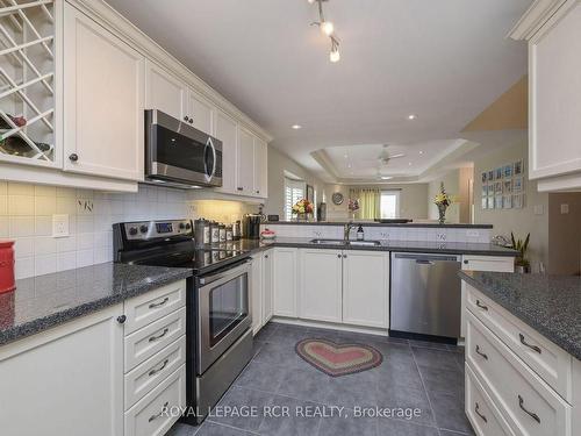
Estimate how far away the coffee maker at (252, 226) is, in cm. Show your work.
Opposite edges: (252, 214), (252, 239)
True size ≈ 30.8 cm
Apparent size = 239 - 214 = 25 px
Focal length ≈ 270 px
Distance from the camera = focal length × true size / apparent size = 270 × 30.8 / 25 = 332.6 cm
